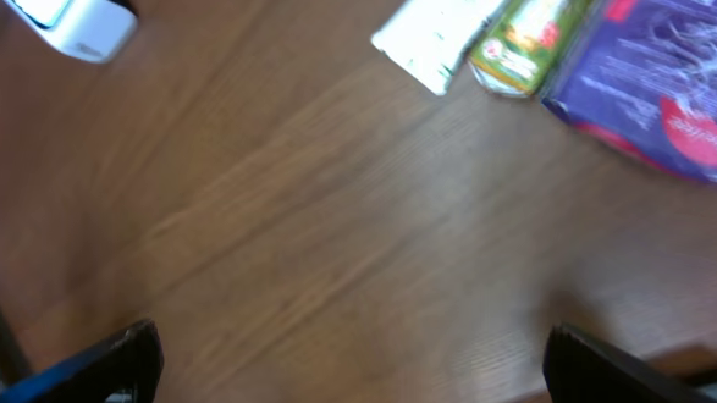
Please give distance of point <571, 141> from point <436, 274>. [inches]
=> approx. 6.5in
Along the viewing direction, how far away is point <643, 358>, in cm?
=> approx. 33.2cm
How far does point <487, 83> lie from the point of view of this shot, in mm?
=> approx. 316mm
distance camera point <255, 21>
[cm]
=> approx. 41.2cm
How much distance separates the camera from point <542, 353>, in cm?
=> approx. 35.9cm
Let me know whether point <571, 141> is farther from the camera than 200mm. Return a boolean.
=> true
